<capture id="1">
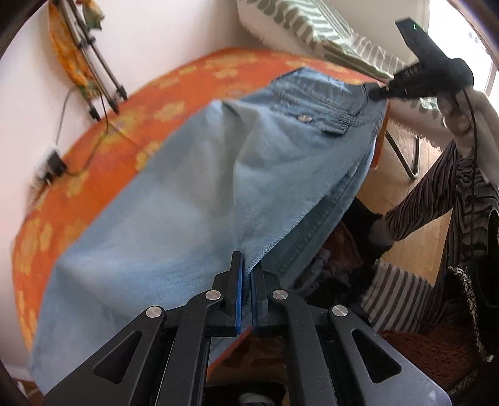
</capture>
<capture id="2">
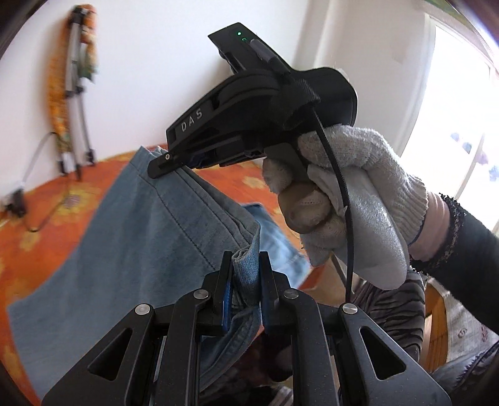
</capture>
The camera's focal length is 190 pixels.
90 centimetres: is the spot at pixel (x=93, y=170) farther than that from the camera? nope
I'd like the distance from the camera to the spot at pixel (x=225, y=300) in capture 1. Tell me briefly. Approximately 8 centimetres.
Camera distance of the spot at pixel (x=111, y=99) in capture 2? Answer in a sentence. I'd estimate 44 centimetres.
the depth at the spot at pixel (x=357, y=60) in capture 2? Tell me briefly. Looks like 71 centimetres.
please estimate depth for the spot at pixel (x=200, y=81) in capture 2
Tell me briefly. Looks like 66 centimetres.
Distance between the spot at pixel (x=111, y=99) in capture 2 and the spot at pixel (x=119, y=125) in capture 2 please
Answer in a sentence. I'd say 11 centimetres.
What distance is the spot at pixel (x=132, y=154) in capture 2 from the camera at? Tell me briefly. Depth: 56 centimetres.
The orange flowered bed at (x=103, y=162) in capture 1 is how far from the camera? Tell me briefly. About 30 centimetres.
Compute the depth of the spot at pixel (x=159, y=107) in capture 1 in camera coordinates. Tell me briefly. Depth: 38 centimetres.
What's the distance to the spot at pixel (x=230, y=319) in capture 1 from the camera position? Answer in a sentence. Its depth is about 7 centimetres.
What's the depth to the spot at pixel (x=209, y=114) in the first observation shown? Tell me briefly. Close to 25 centimetres.
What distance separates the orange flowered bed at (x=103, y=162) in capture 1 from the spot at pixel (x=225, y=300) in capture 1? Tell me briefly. About 39 centimetres.
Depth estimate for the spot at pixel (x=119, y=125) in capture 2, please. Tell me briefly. About 52 centimetres from the camera.
